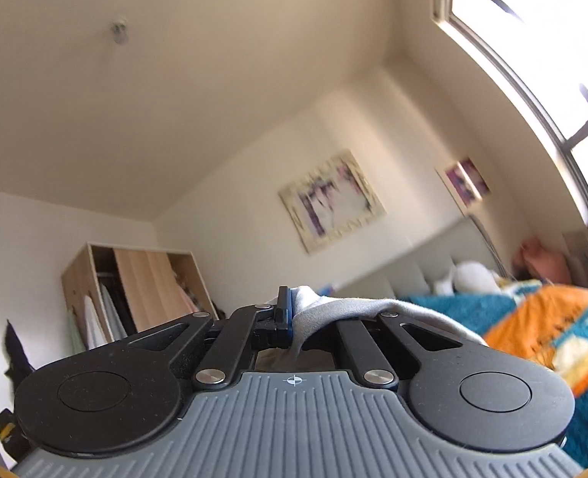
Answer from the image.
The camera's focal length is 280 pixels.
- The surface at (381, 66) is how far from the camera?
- around 2.3 m
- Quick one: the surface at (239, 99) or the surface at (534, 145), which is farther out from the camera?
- the surface at (239, 99)
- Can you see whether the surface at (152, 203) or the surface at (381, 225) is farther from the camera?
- the surface at (152, 203)
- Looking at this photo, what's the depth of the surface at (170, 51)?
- around 1.4 m
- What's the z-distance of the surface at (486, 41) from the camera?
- around 1.2 m
